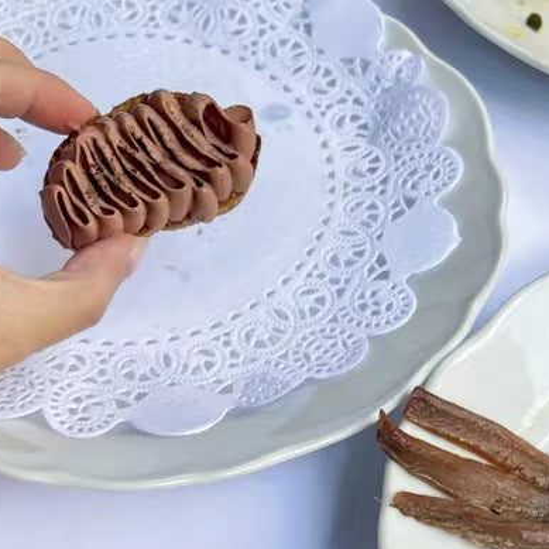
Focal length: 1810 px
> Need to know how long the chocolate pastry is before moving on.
The longest measurement of the chocolate pastry is around 0.061 meters.
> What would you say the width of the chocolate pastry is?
Side to side, the width of the chocolate pastry is about 0.037 meters.
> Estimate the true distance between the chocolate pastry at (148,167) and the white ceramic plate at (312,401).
The segment joining the chocolate pastry at (148,167) and the white ceramic plate at (312,401) has a length of 0.079 meters.
